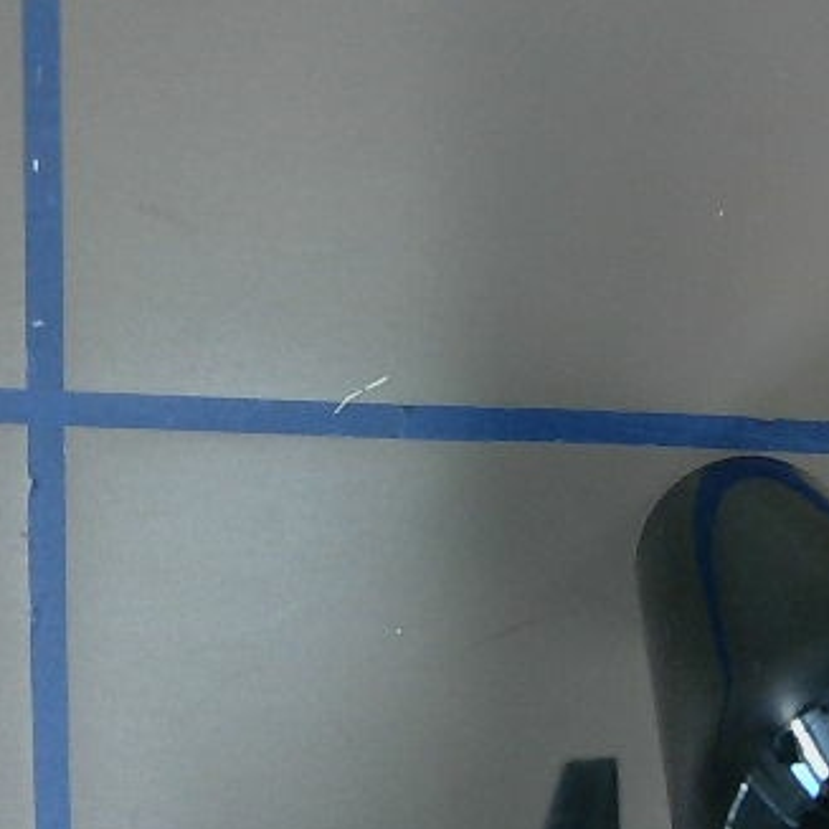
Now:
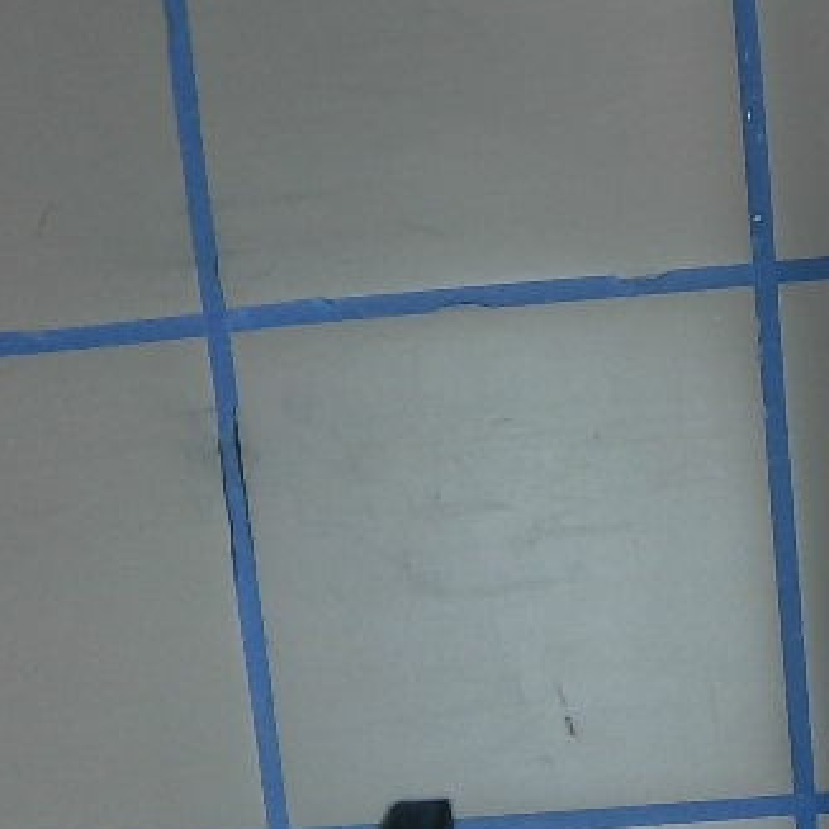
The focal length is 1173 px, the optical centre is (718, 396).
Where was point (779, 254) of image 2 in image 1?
[68, 383]
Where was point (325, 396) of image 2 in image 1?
out of view
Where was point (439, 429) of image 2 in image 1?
out of view
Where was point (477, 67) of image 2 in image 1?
out of view
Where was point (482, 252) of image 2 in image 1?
out of view
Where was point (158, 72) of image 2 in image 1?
out of view
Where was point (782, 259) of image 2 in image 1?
[72, 390]
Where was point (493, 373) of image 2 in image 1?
out of view
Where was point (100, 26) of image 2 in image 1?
out of view
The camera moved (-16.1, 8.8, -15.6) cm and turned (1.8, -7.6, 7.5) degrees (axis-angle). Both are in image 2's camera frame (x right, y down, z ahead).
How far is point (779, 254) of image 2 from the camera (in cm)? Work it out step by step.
Match in image 1: (68, 383)
Lens distortion: small
Without the rotation = (68, 383) rotated by (-1.8, 7.6, -7.5) degrees = (263, 490)
Disparity in x = 263 − 779 = -516 px
Pixels from centre = 263 − 718 = -455 px
Depth = (focal length × move right − pixels from centre × move ahead) ÷ disparity = (1173 × (-16.1) − (-455) × (-15.6)) ÷ (-516) = (-18885.3 − 7098) ÷ (-516) = -25983.3 ÷ (-516) = 50.4 cm
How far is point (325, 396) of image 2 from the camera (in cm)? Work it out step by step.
Match in image 1: out of view, so can't triangulate
Depth by eye ≈ 51.4 cm
